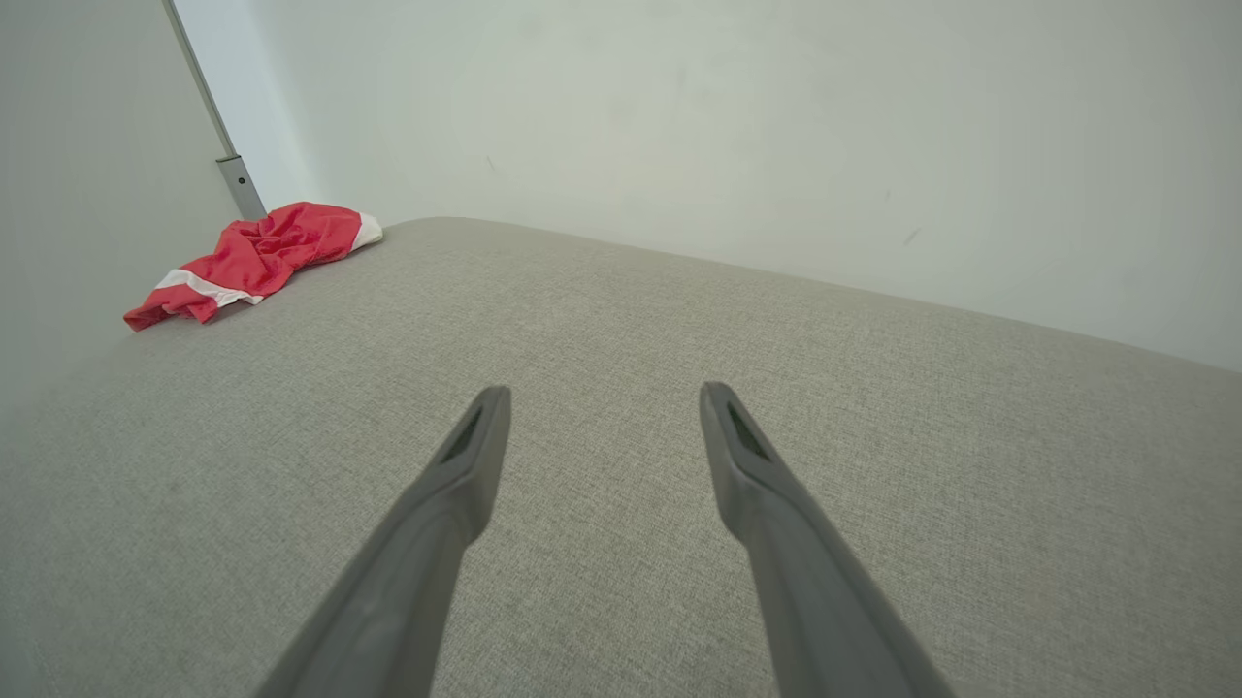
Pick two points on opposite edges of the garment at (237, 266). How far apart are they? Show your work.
True size ≈ 22.6 cm
Opposite edges: (127, 323), (348, 209)
Apparent size = √((348 - 127)² + (323 - 209)²) = 249 px
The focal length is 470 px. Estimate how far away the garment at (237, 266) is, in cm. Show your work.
Distance from the camera = focal length × true size / apparent size = 470 × 22.6 / 249 = 42.7 cm
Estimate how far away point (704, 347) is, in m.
0.288
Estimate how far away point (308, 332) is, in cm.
34.2
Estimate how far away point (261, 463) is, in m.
0.245
